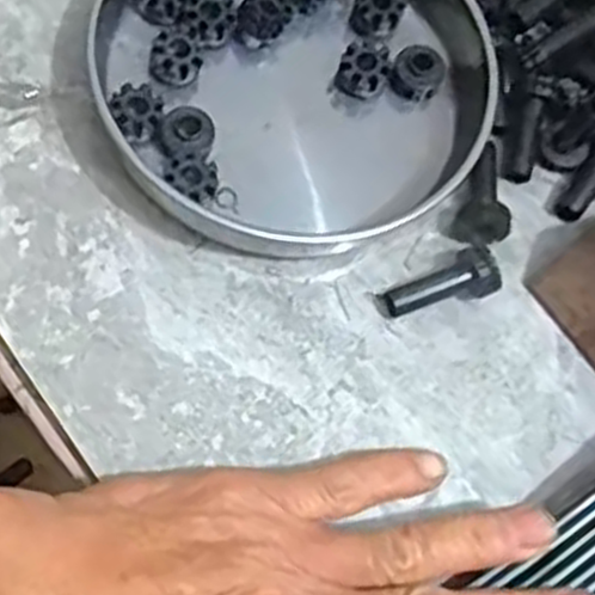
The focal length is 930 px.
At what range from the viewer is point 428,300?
324mm

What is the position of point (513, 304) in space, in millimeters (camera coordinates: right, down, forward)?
(75, 2, 337)

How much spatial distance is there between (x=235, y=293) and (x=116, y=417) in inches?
2.31

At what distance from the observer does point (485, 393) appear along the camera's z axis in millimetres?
324

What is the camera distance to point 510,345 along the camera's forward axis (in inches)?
13.04

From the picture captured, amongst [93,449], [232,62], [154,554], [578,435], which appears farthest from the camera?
[232,62]

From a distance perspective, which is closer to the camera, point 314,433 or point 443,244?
point 314,433

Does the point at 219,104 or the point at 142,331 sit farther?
the point at 219,104

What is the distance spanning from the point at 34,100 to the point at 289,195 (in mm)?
98

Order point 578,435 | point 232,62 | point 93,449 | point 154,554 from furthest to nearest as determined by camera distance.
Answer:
point 232,62
point 578,435
point 93,449
point 154,554

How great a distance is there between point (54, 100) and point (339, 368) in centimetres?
14.0

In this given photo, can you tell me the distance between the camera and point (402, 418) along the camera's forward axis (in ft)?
1.033

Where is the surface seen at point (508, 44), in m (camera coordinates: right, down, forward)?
(0.079, -0.095, 0.361)

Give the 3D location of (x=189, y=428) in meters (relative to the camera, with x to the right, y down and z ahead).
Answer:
(-0.035, 0.042, 0.301)

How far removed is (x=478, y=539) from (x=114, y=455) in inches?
4.51

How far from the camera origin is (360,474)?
28.8 centimetres

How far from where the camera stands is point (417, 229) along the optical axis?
33.9 centimetres

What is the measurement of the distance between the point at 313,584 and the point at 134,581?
0.164ft

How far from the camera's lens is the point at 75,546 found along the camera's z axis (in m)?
0.256

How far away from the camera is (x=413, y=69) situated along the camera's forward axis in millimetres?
353

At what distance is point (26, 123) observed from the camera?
1.074ft

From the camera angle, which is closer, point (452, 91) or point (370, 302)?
point (370, 302)

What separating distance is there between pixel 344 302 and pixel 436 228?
0.149 feet
